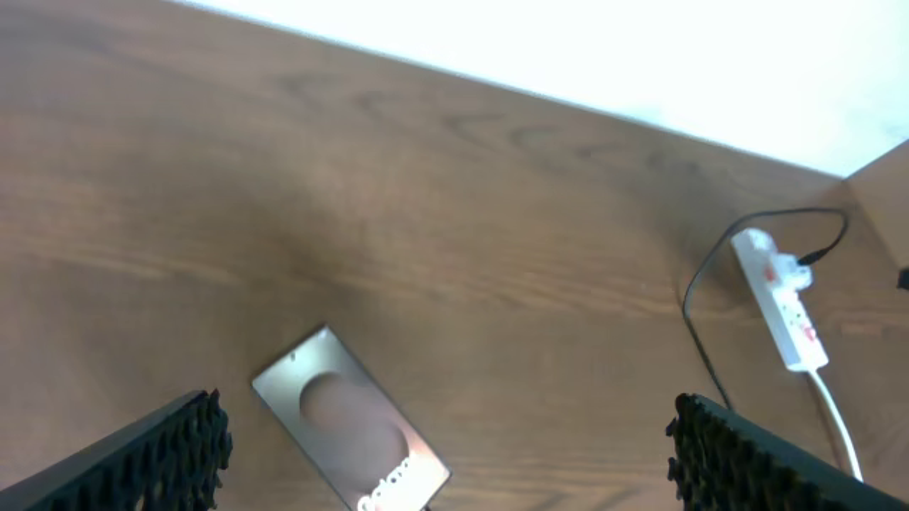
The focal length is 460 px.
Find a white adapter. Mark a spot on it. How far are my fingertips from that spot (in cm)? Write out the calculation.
Where the fingertips would meet: pixel (453, 419), depth ≈ 9.5 cm
White adapter: pixel (777, 277), depth ≈ 61.5 cm
Forward = object depth - fingertip depth = 61.5 - 9.5 = 52.0 cm
Right of the fingertips ≈ 43.0 cm
Down from the fingertips ≈ -0.5 cm
Distance = √(forward² + right² + down²) = √(52.0² + 43.0² + (-0.5)²) = 67.5 cm
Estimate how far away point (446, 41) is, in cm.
60.3
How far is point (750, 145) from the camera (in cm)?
84.5
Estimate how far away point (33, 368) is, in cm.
31.4
